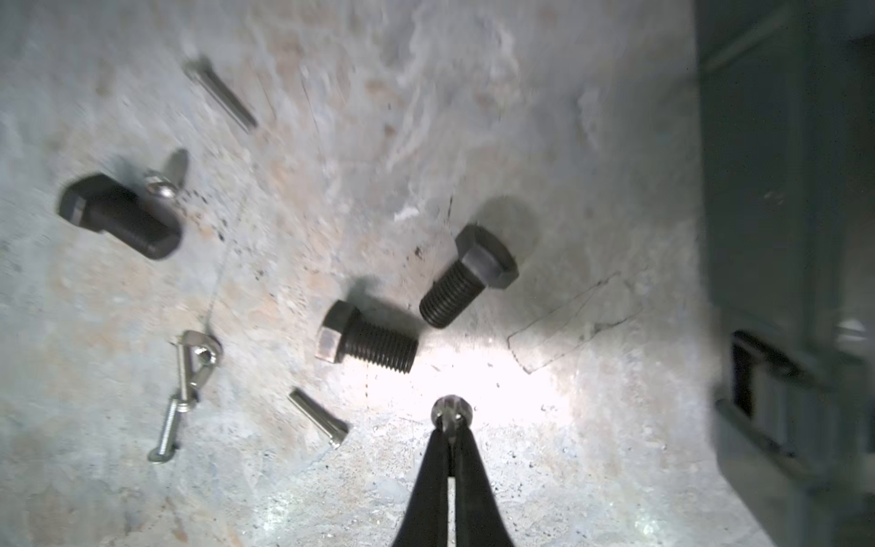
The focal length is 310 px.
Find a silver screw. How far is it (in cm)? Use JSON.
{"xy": [162, 452], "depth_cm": 17.3}
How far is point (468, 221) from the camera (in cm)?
13.1
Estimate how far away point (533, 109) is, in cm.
12.0
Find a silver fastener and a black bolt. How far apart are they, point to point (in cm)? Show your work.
Silver fastener: at (326, 422), depth ≈ 15.6 cm
Black bolt: at (347, 335), depth ≈ 12.8 cm
Offset in the image plane ≈ 5.1 cm
Depth offset = 15.6 - 12.8 = 2.8 cm
Total distance = √(offset in the image plane² + depth offset²) = √(5.1² + 2.8²) = 5.8 cm
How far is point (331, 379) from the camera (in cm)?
15.3
